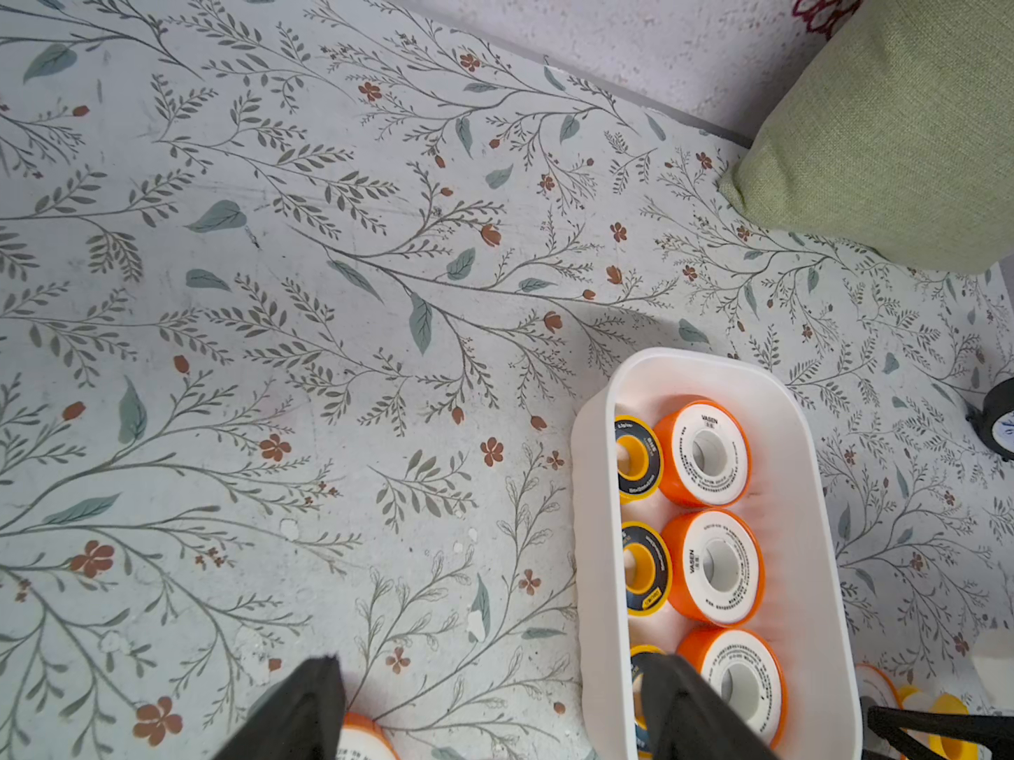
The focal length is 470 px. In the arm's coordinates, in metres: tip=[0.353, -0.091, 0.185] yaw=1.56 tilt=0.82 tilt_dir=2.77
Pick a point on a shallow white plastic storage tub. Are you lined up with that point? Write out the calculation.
Shallow white plastic storage tub: at (657, 380)
Spot straight below the gripper: (389, 606)
Error right in the image ≈ 0.163 m
Error up in the image ≈ 0.131 m
Image right, in the arm's axes = (cos(yaw), sin(yaw)) = (cos(1.56), sin(1.56)) = (0.011, 1.000)
Image up, in the arm's axes = (-sin(yaw), cos(yaw)) = (-1.000, 0.011)
Move = error right * image right + error up * image up = 0.163 * (0.011, 1.000) + 0.131 * (-1.000, 0.011) = (-0.129, 0.164) m
New position = tip + move = (0.353, -0.091) + (-0.129, 0.164) = (0.224, 0.073) m
Length of the move = sqrt((-0.129)^2 + 0.164^2) = 0.209 m
Lined up (within 0.02 m)? 0.209 >= 0.02, so no
